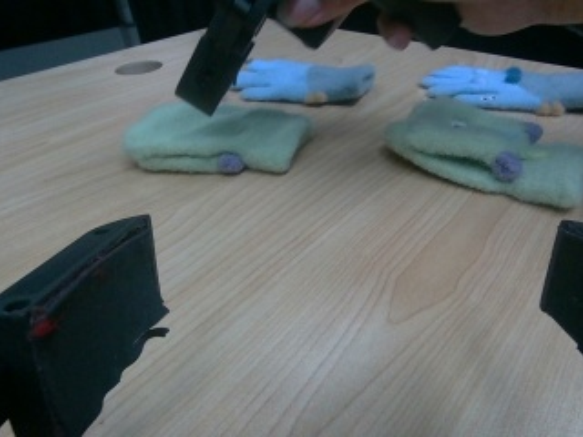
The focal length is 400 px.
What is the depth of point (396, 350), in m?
0.146
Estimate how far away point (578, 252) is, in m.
0.078
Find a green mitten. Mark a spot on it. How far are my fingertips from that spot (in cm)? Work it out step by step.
Where the fingertips would meet: pixel (347, 245), depth ≈ 11.4 cm
Green mitten: pixel (181, 141), depth ≈ 24.1 cm
Forward = object depth − fingertip depth = 24.1 − 11.4 = 12.7 cm
Right of the fingertips ≈ -9.0 cm
Down from the fingertips ≈ -5.5 cm
Total distance = √(forward² + right² + down²) = √(12.7² + (-9.0)² + (-5.5)²) = 16.5 cm
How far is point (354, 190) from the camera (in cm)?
22.9
